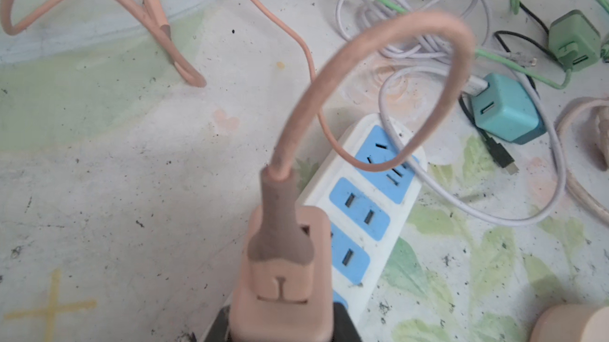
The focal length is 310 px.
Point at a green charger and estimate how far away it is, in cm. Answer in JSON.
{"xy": [573, 39], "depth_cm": 30.3}
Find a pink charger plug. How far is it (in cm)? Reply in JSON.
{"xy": [283, 308], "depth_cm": 7.6}
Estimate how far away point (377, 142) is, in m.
0.184
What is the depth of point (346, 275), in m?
0.148
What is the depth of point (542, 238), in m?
0.229
